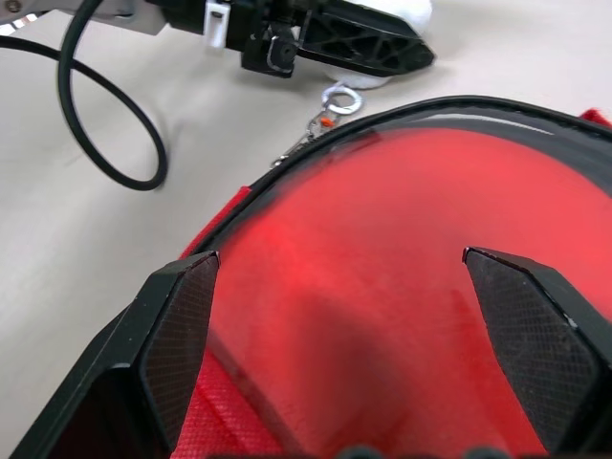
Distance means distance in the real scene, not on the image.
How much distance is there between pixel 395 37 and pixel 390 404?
18.4cm

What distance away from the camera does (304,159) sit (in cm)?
16.0

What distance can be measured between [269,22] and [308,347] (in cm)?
16.2

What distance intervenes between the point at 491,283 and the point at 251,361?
7.2cm

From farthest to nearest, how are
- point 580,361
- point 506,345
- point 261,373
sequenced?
point 261,373 > point 506,345 > point 580,361

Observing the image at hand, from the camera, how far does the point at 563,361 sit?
6.5 cm

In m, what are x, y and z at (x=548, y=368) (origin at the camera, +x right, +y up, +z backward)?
(0.046, -0.026, -0.069)

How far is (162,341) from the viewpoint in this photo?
66 mm

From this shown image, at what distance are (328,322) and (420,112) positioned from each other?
118 mm

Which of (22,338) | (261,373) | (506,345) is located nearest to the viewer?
(506,345)

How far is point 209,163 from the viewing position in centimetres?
21.6

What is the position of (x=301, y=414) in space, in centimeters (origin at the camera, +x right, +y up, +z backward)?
(0.0, -5.1, -10.4)

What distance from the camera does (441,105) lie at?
17.9 cm

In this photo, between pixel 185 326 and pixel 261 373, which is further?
pixel 261 373

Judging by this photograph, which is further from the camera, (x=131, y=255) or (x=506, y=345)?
(x=131, y=255)

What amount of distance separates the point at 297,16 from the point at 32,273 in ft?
0.634

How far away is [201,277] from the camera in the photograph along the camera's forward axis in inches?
3.52

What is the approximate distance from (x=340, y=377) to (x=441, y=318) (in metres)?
0.033

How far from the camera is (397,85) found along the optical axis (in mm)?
215

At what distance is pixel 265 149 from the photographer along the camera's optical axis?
8.34 inches

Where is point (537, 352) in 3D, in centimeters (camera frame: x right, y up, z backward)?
(4.6, -2.4, -7.2)

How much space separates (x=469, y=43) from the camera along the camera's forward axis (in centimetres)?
22.3
